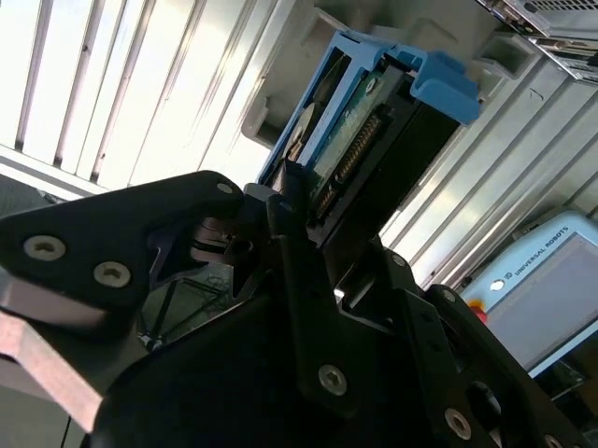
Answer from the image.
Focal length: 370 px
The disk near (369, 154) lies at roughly 10.8 cm from the camera.
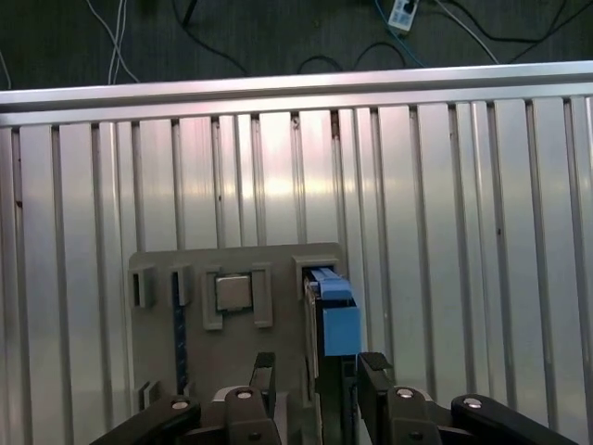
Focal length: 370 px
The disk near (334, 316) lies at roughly 20.4 cm from the camera.
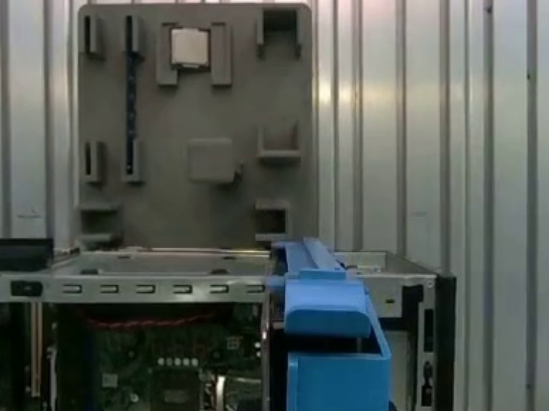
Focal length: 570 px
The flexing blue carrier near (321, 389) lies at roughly 11.4 cm from the camera.
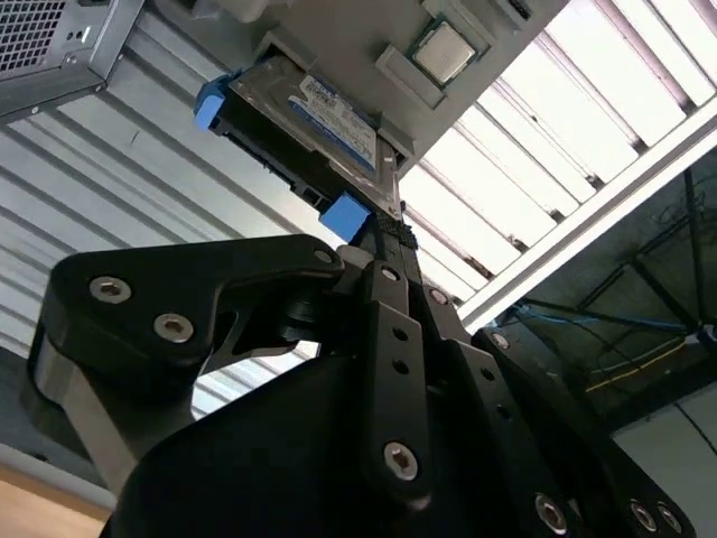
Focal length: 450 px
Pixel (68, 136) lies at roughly 36.5 cm from the camera.
